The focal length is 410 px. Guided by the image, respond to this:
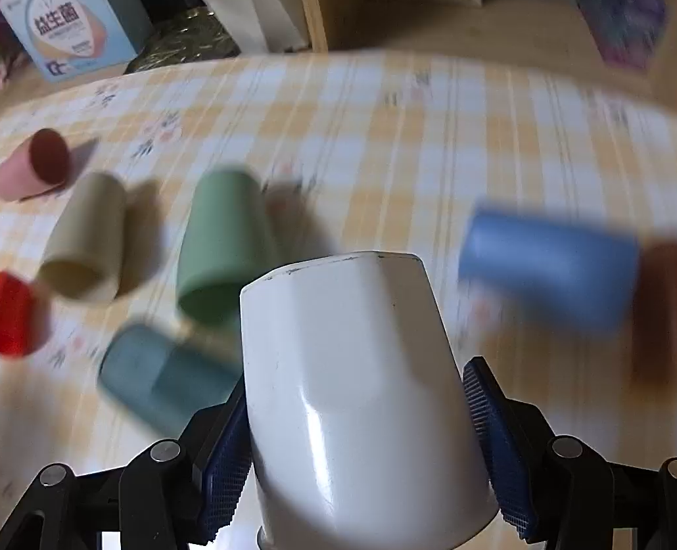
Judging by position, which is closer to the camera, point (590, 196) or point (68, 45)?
point (590, 196)

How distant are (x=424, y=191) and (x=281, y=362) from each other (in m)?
0.253

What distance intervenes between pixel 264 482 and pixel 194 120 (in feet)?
1.320

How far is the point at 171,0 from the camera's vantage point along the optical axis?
1.859 feet

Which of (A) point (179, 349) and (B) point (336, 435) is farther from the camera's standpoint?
(A) point (179, 349)

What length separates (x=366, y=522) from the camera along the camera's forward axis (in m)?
0.069

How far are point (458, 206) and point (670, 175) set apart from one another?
228 mm

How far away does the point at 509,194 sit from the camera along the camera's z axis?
0.977 feet

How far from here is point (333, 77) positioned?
1.274 ft

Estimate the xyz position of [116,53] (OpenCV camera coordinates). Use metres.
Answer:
(-0.383, -0.372, 0.541)

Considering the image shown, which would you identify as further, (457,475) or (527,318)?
(527,318)

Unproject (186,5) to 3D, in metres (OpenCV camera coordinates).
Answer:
(-0.288, -0.493, 0.591)

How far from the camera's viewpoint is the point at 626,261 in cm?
18.4

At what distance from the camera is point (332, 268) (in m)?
0.090

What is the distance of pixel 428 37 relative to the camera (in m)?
0.445

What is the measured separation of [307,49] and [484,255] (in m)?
0.377

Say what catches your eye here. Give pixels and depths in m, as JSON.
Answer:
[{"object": "white cup", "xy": [357, 401], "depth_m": 0.077}, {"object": "brown cup", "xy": [676, 313], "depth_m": 0.182}, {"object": "blue cup", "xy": [551, 268], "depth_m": 0.208}]

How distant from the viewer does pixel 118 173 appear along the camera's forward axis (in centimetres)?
38.0
